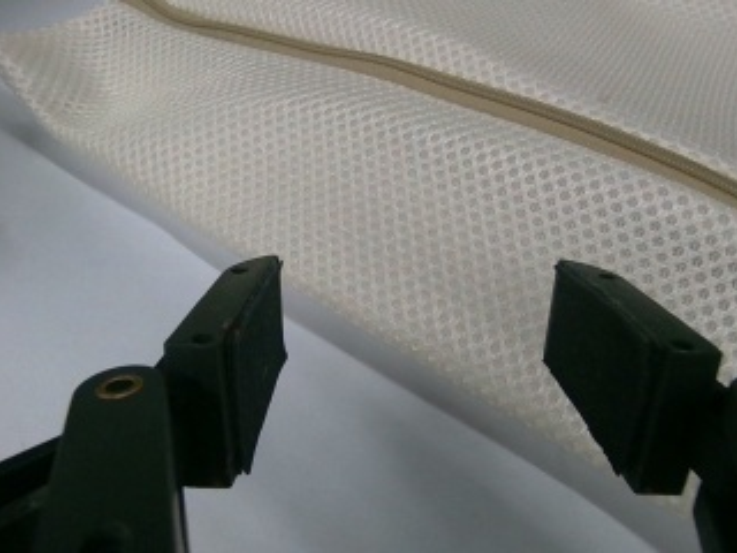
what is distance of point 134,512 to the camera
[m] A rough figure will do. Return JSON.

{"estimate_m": 0.05}

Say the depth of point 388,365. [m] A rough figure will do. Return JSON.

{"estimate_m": 0.15}

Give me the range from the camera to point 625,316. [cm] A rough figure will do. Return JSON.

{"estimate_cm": 8}

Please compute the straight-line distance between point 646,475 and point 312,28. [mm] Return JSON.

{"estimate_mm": 182}

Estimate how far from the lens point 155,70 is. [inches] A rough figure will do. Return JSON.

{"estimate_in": 8}

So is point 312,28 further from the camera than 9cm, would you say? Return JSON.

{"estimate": true}

